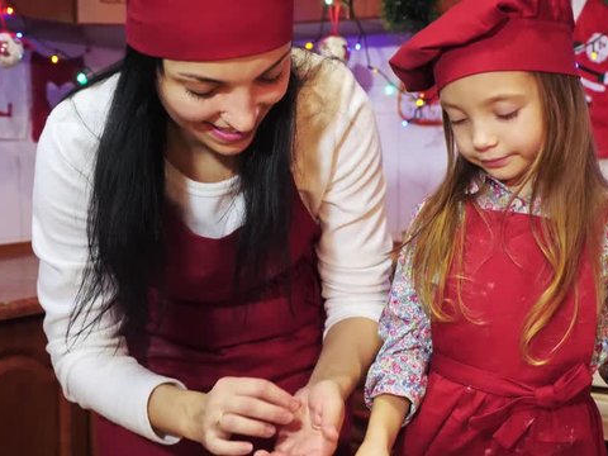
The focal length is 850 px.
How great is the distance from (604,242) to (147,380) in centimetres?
58

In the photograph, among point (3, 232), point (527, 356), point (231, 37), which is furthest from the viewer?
point (3, 232)

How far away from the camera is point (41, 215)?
1.07 m

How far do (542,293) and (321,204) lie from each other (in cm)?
30

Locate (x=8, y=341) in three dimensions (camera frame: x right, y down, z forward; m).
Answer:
(-0.58, 0.22, 1.69)

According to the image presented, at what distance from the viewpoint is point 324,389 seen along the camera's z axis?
36.8 inches

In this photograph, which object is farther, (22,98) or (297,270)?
(22,98)

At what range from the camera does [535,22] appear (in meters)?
0.99

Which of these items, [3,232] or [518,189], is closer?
[518,189]

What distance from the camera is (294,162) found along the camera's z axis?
42.2 inches

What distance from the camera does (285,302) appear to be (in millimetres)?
1132

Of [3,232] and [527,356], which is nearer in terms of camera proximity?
[527,356]

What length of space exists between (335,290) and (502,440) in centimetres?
29

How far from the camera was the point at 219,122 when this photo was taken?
35.4 inches

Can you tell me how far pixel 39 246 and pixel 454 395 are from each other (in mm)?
553

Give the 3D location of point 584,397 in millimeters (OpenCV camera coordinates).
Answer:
(350, 211, 1059)

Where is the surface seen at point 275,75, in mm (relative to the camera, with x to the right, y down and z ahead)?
(-31, -165, 922)

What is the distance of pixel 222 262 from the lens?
3.52 feet

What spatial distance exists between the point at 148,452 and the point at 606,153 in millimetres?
1377

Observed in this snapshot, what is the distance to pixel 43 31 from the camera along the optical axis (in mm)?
2283

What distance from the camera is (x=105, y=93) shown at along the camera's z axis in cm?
106

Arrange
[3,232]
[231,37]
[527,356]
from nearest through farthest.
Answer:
1. [231,37]
2. [527,356]
3. [3,232]

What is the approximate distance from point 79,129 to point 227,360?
349mm
